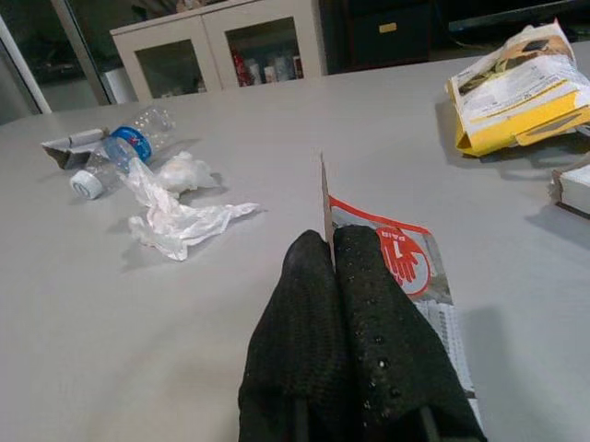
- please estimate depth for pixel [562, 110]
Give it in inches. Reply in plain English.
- Along the camera's viewing axis, pixel [562, 110] is 10.1 in out.
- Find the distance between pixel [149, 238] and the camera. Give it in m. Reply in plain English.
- The camera sees pixel [149, 238] at a depth of 0.279 m.
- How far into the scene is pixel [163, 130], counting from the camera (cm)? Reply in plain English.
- The estimated depth of pixel [163, 130] from the camera is 46.1 cm.
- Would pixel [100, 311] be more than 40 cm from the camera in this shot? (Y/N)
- N
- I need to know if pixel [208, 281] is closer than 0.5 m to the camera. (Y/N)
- Y
